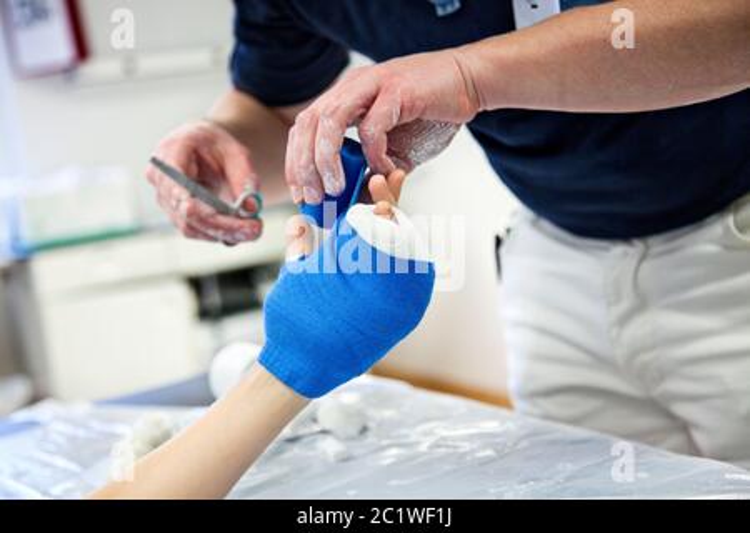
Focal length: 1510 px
**What's the distance to the scissors at 210,195 from the camera position? Round it.**
125 cm

**So which is further, pixel 417,2 or the blue fiberglass cast at 345,293?**
pixel 417,2

**What's the depth of pixel 615,388 in this frame? Round it.**
122 cm

**How far away from the viewer does pixel 349,189 sit? Round it.**
101 cm

**Give the 3D distance separating the scissors at 210,195 and the blue fiberglass cast at 345,293. Round it.**
34 cm

**Estimate the distance from the camera to pixel 542,380. Round it.**
128 cm

**Estimate the real-world distance between pixel 417,2 and pixel 349,189. Round it.**
22 cm

